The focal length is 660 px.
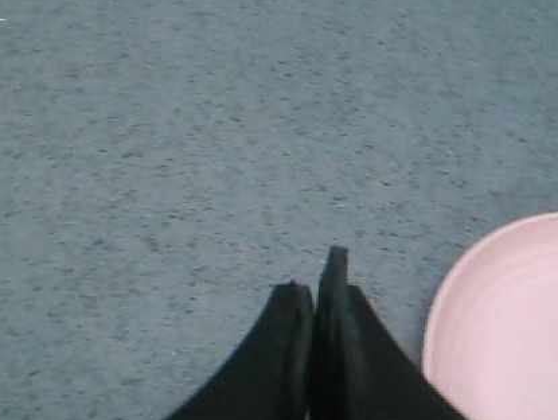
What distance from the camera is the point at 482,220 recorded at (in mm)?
369

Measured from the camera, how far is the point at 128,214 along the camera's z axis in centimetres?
36.9

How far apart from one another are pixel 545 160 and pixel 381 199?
108 millimetres

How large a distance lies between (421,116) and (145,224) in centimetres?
18.2

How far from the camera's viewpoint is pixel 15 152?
1.283ft

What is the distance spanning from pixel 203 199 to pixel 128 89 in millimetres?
98

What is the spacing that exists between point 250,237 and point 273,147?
6.4 cm

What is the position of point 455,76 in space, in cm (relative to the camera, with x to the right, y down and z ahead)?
(11.8, -9.0, 43.3)

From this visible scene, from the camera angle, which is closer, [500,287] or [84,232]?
[500,287]

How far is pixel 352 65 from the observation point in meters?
0.44

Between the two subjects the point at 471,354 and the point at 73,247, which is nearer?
the point at 471,354

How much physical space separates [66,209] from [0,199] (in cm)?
3.6

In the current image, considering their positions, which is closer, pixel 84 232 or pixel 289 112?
pixel 84 232

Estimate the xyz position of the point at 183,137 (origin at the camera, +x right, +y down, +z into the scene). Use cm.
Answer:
(-5.7, -4.3, 40.0)

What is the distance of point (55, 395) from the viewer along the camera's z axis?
31.5 cm

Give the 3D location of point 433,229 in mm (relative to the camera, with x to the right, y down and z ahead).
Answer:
(87, 11, 365)

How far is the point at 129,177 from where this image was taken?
0.38m

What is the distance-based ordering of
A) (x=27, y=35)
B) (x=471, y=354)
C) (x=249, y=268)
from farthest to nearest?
(x=27, y=35) → (x=249, y=268) → (x=471, y=354)

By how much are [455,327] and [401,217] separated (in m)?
0.07

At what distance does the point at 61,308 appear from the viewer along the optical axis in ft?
1.11

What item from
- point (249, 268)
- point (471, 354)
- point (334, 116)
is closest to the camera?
point (471, 354)

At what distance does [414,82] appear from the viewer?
42.9cm

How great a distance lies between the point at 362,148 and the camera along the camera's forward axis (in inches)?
15.64
